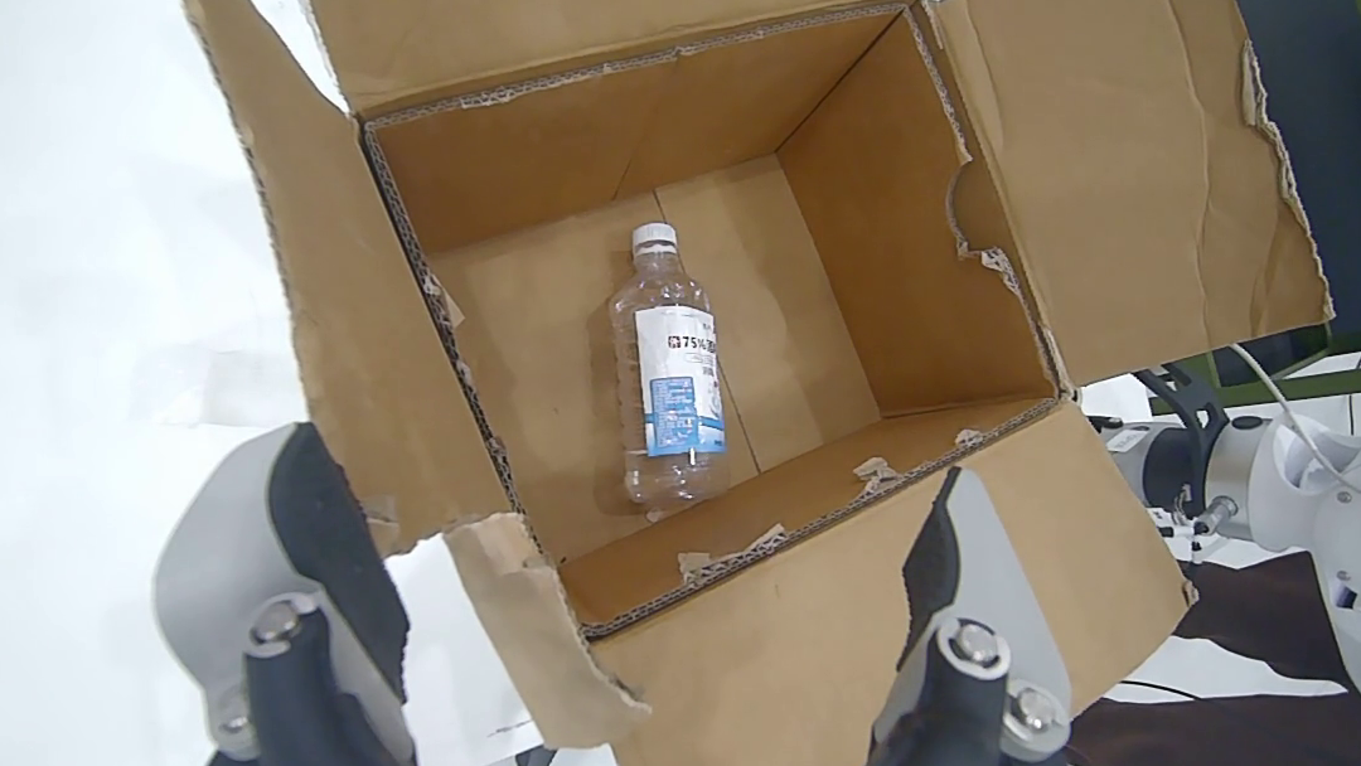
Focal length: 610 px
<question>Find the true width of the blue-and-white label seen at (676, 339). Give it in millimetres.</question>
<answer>47 millimetres</answer>
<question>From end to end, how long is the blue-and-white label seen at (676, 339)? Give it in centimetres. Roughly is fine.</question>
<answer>9 centimetres</answer>
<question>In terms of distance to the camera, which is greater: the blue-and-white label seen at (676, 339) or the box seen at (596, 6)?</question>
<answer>The blue-and-white label</answer>
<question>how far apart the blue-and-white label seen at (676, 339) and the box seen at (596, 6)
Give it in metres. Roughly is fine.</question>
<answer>0.18 metres</answer>
